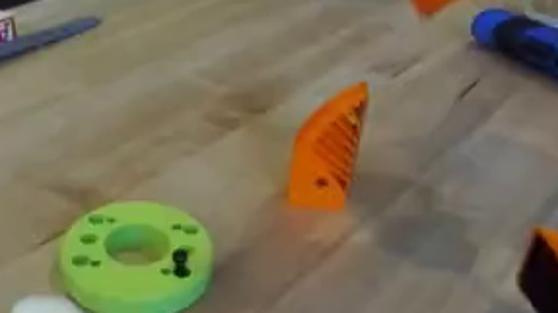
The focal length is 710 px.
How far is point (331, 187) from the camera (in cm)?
46.9
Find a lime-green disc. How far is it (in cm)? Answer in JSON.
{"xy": [137, 245], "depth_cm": 43.1}
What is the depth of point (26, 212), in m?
0.462
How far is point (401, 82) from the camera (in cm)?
64.2
